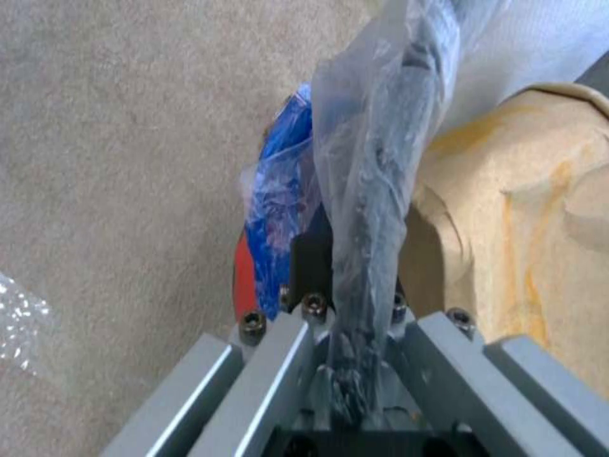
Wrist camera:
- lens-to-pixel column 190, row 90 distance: 38.3 cm.
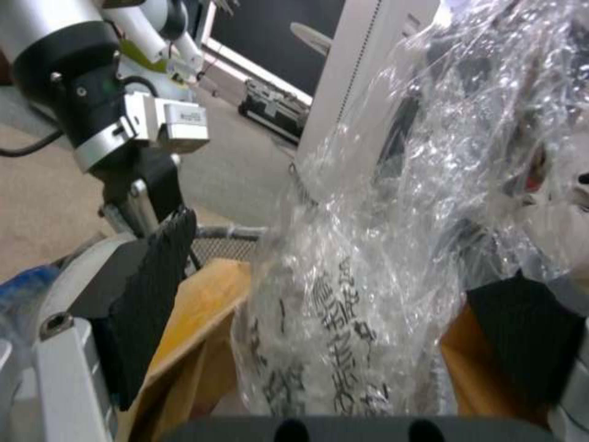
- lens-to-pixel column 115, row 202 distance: 22.8 cm.
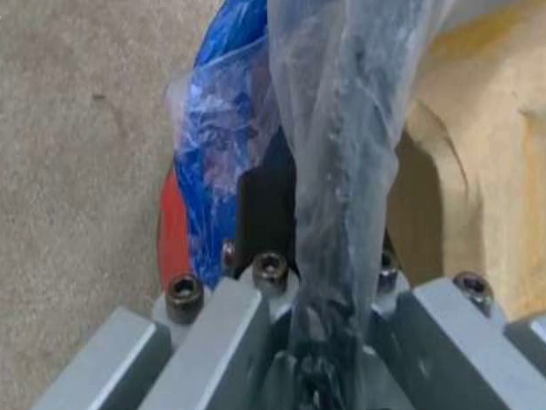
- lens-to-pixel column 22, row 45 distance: 34.0 cm.
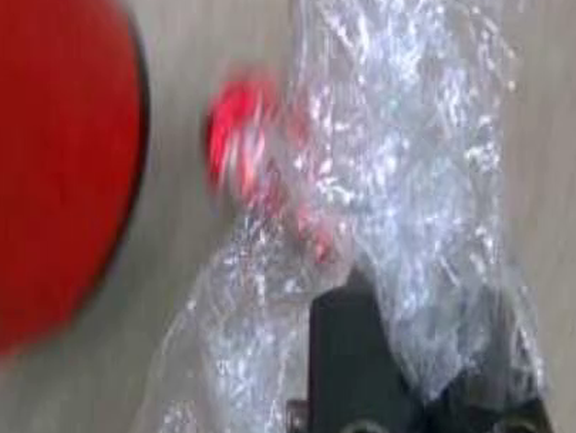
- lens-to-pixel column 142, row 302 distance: 44.3 cm.
